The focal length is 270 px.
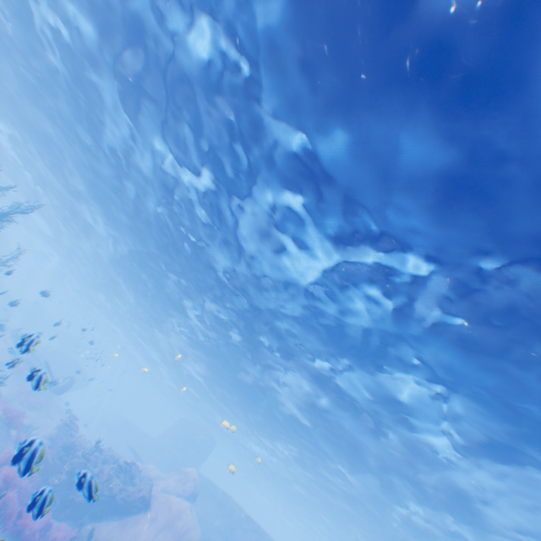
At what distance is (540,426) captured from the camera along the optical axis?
32.0 feet

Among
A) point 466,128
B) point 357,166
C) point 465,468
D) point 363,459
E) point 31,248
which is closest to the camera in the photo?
point 466,128

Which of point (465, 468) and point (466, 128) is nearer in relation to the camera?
point (466, 128)

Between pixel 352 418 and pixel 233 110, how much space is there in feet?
58.8

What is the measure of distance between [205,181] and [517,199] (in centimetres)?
1134

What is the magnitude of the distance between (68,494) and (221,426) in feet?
94.1

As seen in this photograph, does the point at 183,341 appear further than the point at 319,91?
Yes

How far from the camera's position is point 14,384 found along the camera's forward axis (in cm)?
2222

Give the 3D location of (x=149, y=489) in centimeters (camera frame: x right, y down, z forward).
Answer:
(-713, 1284, 1589)

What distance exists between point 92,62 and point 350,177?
13.6 m

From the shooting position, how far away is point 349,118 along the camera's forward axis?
7.87 metres

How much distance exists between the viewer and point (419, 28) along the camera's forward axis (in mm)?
6062

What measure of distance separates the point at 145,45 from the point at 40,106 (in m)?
13.2

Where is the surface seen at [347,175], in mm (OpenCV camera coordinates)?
(2518, -3095, 8805)

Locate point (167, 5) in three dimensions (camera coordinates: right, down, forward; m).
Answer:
(-3.48, -8.97, 9.16)

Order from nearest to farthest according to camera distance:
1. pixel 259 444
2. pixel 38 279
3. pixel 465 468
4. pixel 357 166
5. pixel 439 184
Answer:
pixel 439 184 < pixel 357 166 < pixel 465 468 < pixel 259 444 < pixel 38 279

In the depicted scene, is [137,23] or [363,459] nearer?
[137,23]

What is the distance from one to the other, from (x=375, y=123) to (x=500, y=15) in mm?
2886

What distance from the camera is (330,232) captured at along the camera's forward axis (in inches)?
410

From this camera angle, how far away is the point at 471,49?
5.80 meters

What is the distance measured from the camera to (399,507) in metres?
20.2

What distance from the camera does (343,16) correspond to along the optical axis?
670 centimetres

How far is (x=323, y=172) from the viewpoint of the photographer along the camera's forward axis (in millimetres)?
9219
